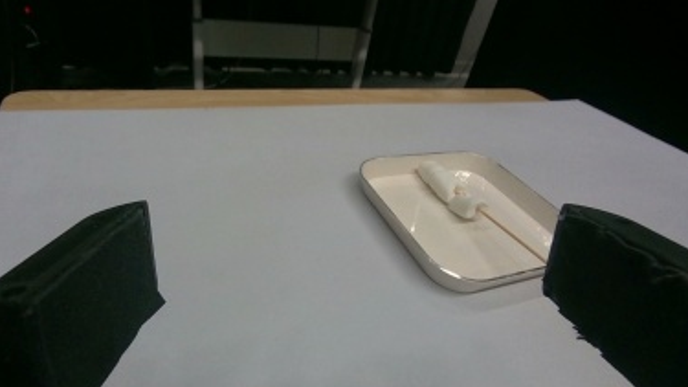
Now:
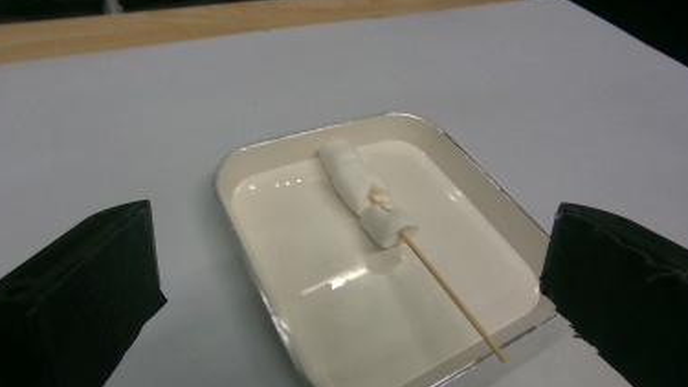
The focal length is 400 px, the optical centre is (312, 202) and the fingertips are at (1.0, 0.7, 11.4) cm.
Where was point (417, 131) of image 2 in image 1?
[480, 164]
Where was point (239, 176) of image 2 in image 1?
[371, 176]
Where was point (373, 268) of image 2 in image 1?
[459, 231]
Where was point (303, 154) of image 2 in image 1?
[407, 170]
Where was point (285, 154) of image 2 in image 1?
[396, 168]
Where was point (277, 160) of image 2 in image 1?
[392, 170]
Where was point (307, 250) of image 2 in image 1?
[417, 217]
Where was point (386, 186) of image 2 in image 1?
[465, 186]
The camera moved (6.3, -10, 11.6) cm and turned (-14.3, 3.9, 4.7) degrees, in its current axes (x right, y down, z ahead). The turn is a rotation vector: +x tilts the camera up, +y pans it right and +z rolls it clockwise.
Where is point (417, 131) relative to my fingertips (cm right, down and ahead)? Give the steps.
In image 1: (480, 164)
Lens distortion: small
Corrected for the turn = (480, 164) rotated by (14.3, -3.9, -4.7) degrees = (450, 48)
Shift in y = 48 - 131 = -83 px
Pixels from centre = 48 - 202 = -154 px
Depth = (focal length * move down - pixels from centre * move ahead) / shift = (400 * (-10) - (-154) * 11.6) / (-83) = (-4000 - (-1786.4)) / (-83) = -2213.6 / (-83) = 26.7 cm
Right of the camera = (x - centre x) * depth / focal length = (417 - 312) * 26.7 / 400 = 7.0 cm
Down from the camera = (y - centre y) * depth / focal length = (131 - 202) * 26.7 / 400 = -4.7 cm
From the fingertips = (right, down, depth) - fingertips = (7.0, -4.7, 26.7) - (1.0, 0.7, 11.4) = (6.0, -5.4, 15.3) cm
Between the fingers? no
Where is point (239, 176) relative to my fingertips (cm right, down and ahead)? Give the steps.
In image 1: (371, 176)
Lens distortion: small
Corrected for the turn = (371, 176) rotated by (14.3, -3.9, -4.7) degrees = (339, 69)
Shift in y = 69 - 176 = -107 px
Pixels from centre = 69 - 202 = -133 px
Depth = (focal length * move down - pixels from centre * move ahead) / shift = (400 * (-10) - (-133) * 11.6) / (-107) = (-4000 - (-1542.8)) / (-107) = -2457.2 / (-107) = 23.0 cm
Right of the camera = (x - centre x) * depth / focal length = (239 - 312) * 23.0 / 400 = -4.2 cm
Down from the camera = (y - centre y) * depth / focal length = (176 - 202) * 23.0 / 400 = -1.5 cm
From the fingertips = (right, down, depth) - fingertips = (-4.2, -1.5, 23.0) - (1.0, 0.7, 11.4) = (-5.2, -2.2, 11.6) cm
Between the fingers? no
